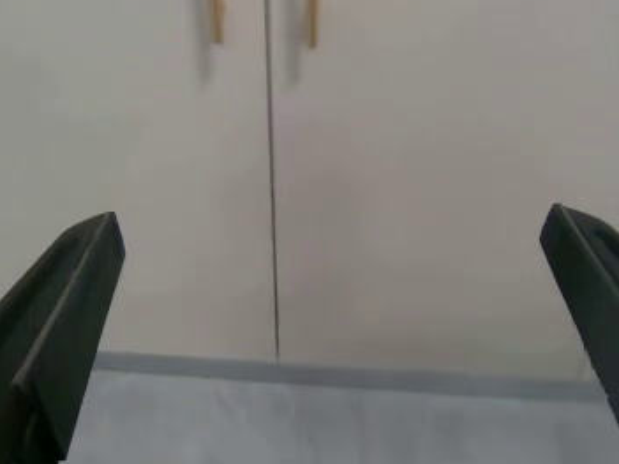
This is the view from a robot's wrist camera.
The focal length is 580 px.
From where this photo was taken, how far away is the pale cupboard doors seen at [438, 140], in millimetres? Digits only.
549
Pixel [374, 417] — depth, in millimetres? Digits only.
814
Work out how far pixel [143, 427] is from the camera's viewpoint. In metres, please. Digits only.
0.792
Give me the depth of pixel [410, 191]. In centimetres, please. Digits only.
58.4
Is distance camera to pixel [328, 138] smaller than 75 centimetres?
Yes.
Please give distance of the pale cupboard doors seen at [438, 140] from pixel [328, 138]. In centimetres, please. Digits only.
10.5
